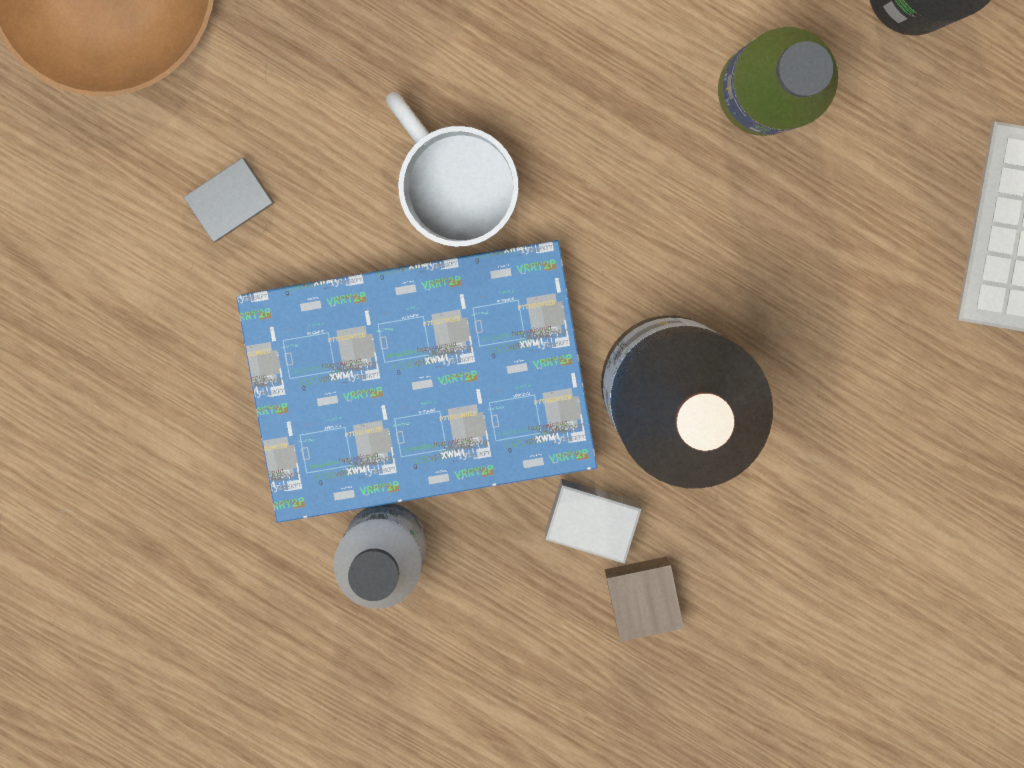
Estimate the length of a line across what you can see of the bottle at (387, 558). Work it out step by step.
Physical size ~ 5.2 cm
Edge pixels: (343, 536), (419, 574)
Size in pixels = sqrt((419 - 343)**2 + (574 - 536)**2) = 85 px
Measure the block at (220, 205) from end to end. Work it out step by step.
Physical size ~ 4.6 cm
Edge pixels: (199, 219), (258, 180)
Size in pixels = sqrt((258 - 199)**2 + (219 - 180)**2) = 71 px
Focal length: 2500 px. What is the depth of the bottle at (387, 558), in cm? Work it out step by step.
Depth = focal length * physical size / size in pixels = 2500 * 5.2 / 85 = 152.9 cm
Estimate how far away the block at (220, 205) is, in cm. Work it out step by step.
Depth = focal length * physical size / size in pixels = 2500 * 4.6 / 71 = 162.0 cm
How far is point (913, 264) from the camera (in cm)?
162.4
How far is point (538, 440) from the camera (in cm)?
156.9
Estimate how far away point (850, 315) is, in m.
1.626
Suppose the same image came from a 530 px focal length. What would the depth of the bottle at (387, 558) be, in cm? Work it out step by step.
Depth = focal length * physical size / size in pixels = 530 * 5.2 / 85 = 32.4 cm
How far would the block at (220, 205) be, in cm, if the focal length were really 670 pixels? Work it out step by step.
Depth = focal length * physical size / size in pixels = 670 * 4.6 / 71 = 43.4 cm
